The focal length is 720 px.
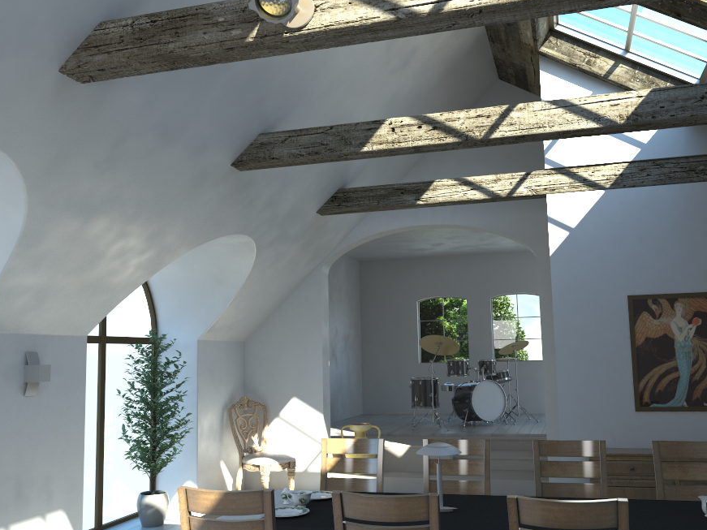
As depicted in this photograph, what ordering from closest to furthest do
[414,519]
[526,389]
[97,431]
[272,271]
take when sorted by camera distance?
[414,519]
[97,431]
[272,271]
[526,389]

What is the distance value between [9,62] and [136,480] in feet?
16.9

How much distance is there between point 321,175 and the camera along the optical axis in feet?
22.9

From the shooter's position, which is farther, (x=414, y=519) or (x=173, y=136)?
(x=173, y=136)

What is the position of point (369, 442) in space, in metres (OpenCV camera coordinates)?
(0.12, 1.26, 5.11)

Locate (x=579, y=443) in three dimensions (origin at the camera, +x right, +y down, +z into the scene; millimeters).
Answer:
(1495, 1179, 4712)

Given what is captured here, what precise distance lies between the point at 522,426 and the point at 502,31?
5.99m

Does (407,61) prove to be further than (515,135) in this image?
Yes

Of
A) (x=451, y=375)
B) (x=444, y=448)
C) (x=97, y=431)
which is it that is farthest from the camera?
(x=451, y=375)

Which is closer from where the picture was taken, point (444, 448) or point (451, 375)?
point (444, 448)

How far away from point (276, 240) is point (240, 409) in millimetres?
2328

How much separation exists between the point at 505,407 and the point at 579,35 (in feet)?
19.7

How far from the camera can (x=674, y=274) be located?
254 inches

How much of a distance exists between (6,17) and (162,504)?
5.03 metres

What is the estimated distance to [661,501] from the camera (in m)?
3.96

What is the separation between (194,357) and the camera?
25.8ft

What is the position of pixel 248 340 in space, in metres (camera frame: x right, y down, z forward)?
(-1.30, 0.94, 8.97)

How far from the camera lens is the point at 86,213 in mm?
4851

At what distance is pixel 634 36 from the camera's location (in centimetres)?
632

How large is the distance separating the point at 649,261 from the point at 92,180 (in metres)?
4.79

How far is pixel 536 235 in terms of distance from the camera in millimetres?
8101

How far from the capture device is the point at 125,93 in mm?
4273

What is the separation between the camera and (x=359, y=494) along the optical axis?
305cm
